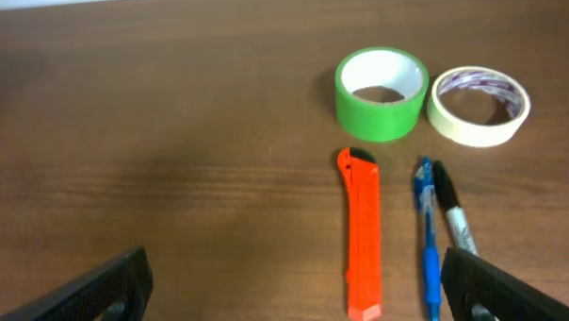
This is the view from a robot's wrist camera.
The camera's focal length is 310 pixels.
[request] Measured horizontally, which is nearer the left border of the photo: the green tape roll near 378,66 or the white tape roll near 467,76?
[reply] the green tape roll
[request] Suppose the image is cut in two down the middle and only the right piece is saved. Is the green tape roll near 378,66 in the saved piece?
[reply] yes
